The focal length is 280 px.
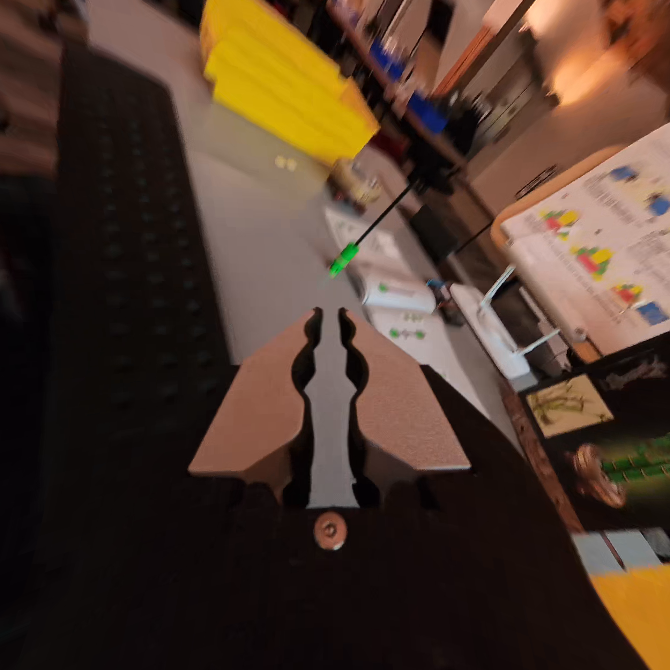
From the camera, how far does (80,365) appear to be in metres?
0.154

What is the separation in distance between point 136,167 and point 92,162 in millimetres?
32

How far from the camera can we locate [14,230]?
24.1 cm

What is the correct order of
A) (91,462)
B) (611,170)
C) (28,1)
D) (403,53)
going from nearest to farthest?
(91,462)
(611,170)
(28,1)
(403,53)

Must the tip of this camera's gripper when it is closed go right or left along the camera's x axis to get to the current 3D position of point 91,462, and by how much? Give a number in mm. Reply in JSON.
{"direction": "left", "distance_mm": 117}

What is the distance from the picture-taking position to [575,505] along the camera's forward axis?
1.200ft

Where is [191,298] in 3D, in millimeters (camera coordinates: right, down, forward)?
(-109, -28, 214)

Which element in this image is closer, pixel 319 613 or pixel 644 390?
pixel 319 613

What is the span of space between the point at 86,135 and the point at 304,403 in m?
0.315

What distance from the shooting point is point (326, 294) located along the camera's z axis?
34.7cm

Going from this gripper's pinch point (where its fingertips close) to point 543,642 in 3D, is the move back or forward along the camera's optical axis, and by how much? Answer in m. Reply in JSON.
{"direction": "back", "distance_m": 0.115}

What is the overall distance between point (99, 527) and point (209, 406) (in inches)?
4.23

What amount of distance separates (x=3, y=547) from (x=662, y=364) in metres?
0.586

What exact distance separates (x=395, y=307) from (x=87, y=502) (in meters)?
0.377

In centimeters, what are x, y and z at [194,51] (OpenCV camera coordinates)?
(-24.4, -49.0, 48.6)

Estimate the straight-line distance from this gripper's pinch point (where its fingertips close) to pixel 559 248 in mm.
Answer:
525

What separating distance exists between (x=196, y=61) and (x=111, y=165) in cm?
39.9

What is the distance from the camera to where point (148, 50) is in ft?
1.323

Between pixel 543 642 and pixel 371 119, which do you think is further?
pixel 371 119

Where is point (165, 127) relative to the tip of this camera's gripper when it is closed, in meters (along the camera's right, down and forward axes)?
(-0.181, -0.211, 0.149)

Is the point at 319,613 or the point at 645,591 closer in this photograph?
the point at 319,613

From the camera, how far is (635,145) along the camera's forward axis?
454 mm

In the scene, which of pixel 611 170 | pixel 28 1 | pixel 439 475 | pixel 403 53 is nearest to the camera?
pixel 439 475

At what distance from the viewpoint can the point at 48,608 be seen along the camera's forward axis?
0.110m

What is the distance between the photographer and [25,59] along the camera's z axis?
1152 mm

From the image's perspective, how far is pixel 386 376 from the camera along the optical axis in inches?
3.57

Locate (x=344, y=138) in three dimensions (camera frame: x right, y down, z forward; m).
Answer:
(0.019, -0.374, 0.536)
